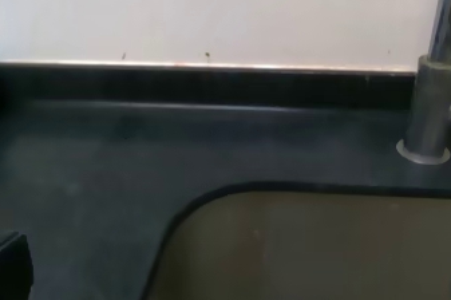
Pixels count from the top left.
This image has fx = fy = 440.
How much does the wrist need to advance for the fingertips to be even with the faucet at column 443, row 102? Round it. 27cm in the pointing direction.
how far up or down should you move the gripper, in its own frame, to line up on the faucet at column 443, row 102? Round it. It's 10cm down.
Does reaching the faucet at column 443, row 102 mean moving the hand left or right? I'm going with right.
